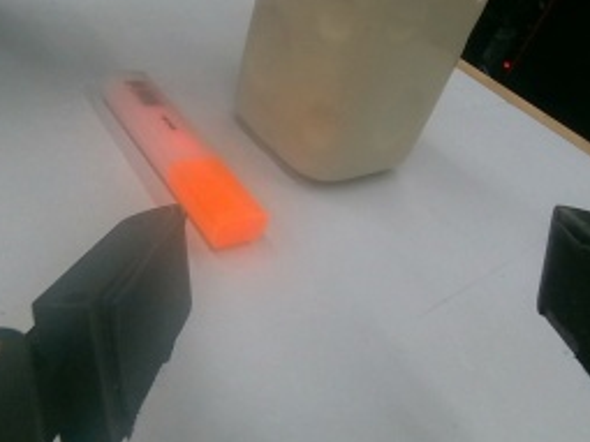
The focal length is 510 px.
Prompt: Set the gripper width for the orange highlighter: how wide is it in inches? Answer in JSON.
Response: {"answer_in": 0.9}

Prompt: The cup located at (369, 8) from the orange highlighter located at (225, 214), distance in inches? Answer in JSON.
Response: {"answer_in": 3.7}

